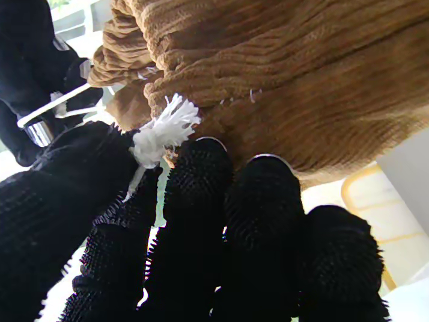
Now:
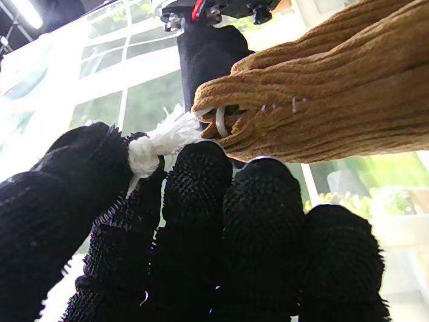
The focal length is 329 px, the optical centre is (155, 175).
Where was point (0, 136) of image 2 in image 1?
out of view
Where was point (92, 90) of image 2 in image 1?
out of view
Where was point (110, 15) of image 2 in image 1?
hidden
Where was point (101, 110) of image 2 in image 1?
hidden
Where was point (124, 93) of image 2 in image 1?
hidden
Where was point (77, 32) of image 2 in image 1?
out of view
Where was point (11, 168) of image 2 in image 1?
out of view
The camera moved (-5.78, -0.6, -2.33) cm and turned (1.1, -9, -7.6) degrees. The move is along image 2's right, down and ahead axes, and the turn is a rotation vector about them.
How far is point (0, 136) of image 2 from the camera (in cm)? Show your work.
Same point in image 1: out of view, so can't triangulate
Estimated depth ≈ 97.1 cm
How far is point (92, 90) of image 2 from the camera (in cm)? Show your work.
Same point in image 1: out of view, so can't triangulate
Estimated depth ≈ 92.0 cm
